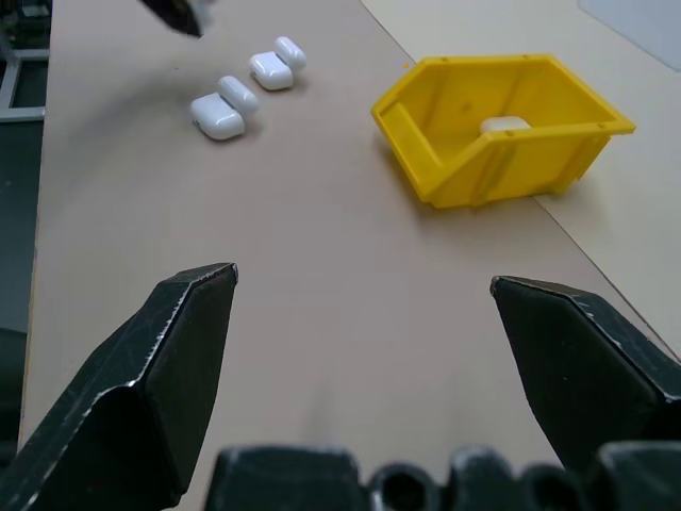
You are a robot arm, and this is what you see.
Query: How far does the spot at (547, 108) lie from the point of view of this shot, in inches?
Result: 14.8 inches
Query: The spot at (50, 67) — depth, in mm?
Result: 392 millimeters
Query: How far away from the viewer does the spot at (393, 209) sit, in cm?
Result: 32.2 centimeters
